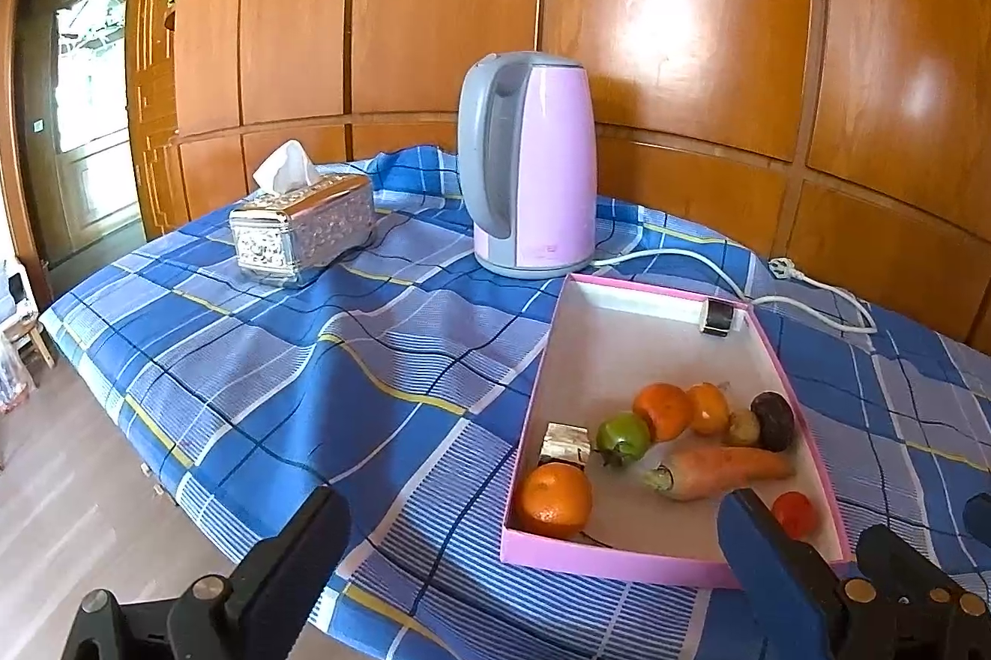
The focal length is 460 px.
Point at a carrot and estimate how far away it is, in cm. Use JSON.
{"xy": [725, 471], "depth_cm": 24.6}
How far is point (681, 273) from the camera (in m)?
0.521
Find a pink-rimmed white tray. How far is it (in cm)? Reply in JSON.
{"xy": [612, 560], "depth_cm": 19.9}
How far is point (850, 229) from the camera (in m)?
0.524
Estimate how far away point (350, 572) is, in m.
0.188
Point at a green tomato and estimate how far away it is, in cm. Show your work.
Position in the image: (624, 434)
Opposite edges: (604, 457), (643, 420)
Size in the image = √((643 - 604)² + (457 - 420)²) = 54 px
Actual size ≈ 3.2 cm
Depth = focal length × actual size / size in the image = 460 × 3.2 / 54 = 27.3 cm
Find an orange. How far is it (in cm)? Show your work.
Position in the image: (552, 497)
Opposite edges: (515, 492), (592, 505)
Size in the image = √((592 - 515)² + (505 - 492)²) = 78 px
Actual size ≈ 3.9 cm
Depth = focal length × actual size / size in the image = 460 × 3.9 / 78 = 23.0 cm
